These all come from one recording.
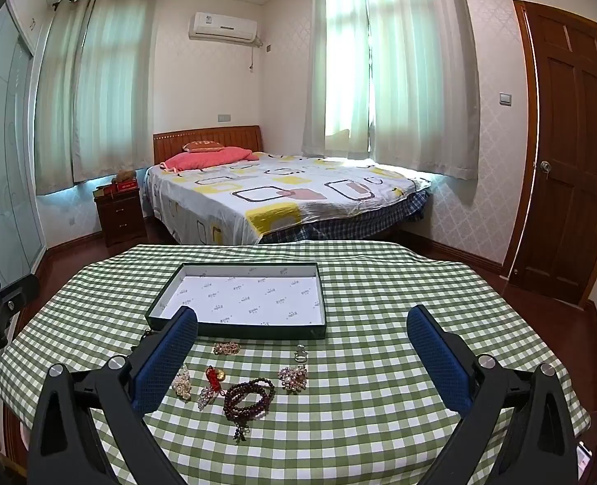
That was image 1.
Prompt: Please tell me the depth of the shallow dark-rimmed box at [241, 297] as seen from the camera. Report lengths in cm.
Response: 51 cm

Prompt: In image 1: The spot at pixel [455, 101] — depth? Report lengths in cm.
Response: 124 cm

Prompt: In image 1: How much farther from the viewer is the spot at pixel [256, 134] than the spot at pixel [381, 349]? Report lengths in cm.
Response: 261 cm

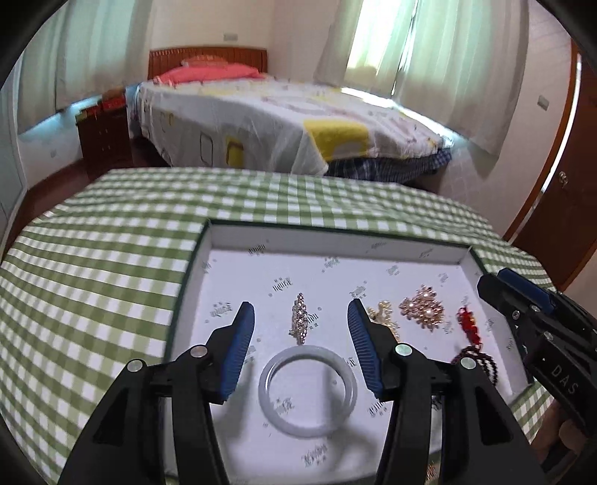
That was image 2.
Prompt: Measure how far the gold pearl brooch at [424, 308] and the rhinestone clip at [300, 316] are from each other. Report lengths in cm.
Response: 12 cm

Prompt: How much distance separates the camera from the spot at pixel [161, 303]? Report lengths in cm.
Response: 17 cm

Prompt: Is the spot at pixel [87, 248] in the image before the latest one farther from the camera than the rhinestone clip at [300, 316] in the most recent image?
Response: Yes

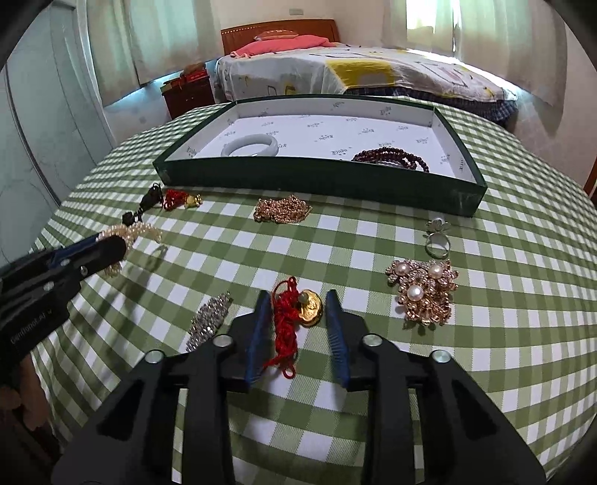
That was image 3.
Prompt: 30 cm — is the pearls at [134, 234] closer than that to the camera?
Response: Yes

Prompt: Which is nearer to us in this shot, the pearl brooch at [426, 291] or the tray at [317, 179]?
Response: The pearl brooch

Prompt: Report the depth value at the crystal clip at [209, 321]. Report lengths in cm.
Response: 12 cm

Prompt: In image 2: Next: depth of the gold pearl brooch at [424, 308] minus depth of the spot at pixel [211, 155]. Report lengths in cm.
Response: -44 cm

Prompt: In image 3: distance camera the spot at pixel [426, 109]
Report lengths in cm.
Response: 26 cm

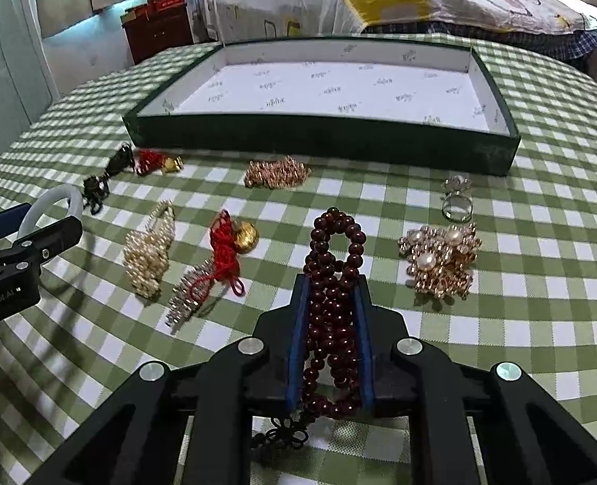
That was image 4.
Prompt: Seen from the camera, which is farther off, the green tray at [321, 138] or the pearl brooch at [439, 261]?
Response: The green tray

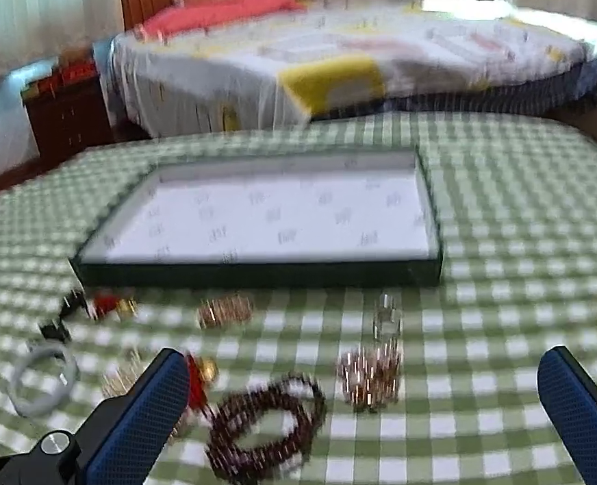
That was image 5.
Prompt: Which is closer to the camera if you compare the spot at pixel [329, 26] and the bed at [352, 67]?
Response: The bed at [352, 67]

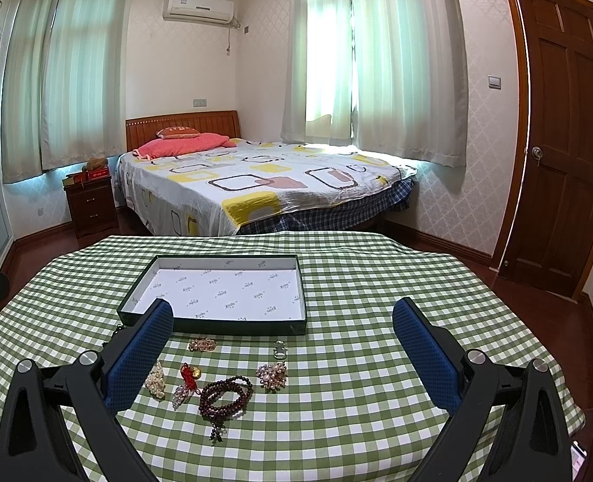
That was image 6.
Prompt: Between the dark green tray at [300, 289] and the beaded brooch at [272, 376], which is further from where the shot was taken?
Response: The dark green tray

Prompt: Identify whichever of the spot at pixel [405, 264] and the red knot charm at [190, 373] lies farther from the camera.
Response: The spot at pixel [405, 264]

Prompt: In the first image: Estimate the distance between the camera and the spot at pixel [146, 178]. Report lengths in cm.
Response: 215 cm

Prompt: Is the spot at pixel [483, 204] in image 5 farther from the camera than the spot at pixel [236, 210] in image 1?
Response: No

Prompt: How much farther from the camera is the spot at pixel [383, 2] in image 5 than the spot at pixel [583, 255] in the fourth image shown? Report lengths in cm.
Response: 203 cm

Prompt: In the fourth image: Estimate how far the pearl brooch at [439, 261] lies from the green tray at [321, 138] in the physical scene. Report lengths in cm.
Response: 12 cm

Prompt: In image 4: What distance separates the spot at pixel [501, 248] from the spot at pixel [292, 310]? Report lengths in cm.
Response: 13 cm

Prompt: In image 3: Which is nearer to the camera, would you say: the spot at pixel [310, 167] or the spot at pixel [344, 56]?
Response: The spot at pixel [310, 167]

